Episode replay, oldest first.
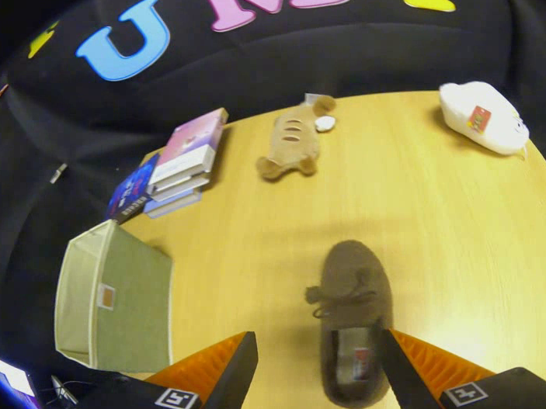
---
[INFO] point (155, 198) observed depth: 589 millimeters
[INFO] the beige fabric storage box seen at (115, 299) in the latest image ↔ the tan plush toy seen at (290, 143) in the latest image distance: 438 millimeters
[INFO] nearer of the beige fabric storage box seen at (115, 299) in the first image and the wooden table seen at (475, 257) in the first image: the wooden table
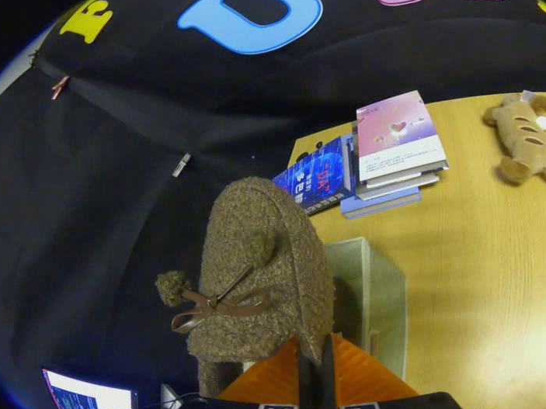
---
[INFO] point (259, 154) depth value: 1083 millimeters
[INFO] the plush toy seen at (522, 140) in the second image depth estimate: 262 millimeters
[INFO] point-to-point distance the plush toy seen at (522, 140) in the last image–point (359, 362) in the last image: 467 millimeters
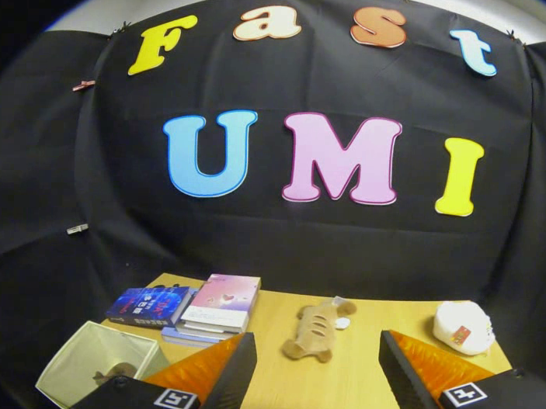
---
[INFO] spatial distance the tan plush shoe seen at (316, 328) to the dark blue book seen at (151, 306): 487 millimeters
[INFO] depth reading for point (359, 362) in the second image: 90 millimeters
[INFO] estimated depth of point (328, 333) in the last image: 520 millimeters
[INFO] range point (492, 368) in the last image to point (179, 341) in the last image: 800 millimeters
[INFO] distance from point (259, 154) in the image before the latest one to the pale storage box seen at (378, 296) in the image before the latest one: 916 millimeters
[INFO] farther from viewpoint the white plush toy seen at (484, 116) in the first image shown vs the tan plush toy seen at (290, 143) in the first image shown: the tan plush toy
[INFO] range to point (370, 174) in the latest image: 727 millimeters
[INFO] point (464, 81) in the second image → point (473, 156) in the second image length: 292 millimeters
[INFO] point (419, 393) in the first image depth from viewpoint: 61 millimeters
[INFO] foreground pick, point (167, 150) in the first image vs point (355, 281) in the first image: point (355, 281) in the first image
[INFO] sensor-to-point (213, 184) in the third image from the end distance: 605 millimeters
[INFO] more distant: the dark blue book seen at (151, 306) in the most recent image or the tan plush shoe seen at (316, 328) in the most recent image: the dark blue book
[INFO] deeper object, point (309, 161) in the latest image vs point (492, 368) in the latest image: point (309, 161) in the latest image
